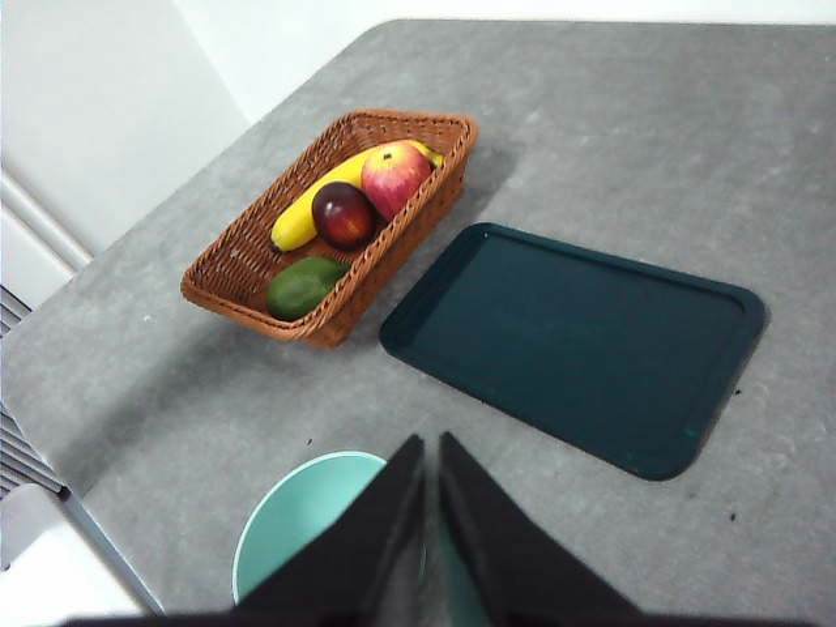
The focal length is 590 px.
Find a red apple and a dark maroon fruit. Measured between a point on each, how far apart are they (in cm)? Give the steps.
Red apple: at (396, 176), depth: about 54.8 cm
Dark maroon fruit: at (344, 213), depth: about 55.5 cm
Gap across the image: about 6.0 cm
Depth gap = 55.5 - 54.8 = 0.7 cm
Straight-line distance = sqrt(gap across the image^2 + depth gap^2) = sqrt(6.0^2 + 0.7^2) = 6.0 cm
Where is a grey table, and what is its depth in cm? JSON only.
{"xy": [627, 119], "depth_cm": 60.1}
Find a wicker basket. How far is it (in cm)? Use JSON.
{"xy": [234, 260], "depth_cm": 59.4}
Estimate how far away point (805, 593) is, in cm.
30.5
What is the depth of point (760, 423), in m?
0.37
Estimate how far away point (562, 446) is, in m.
0.40
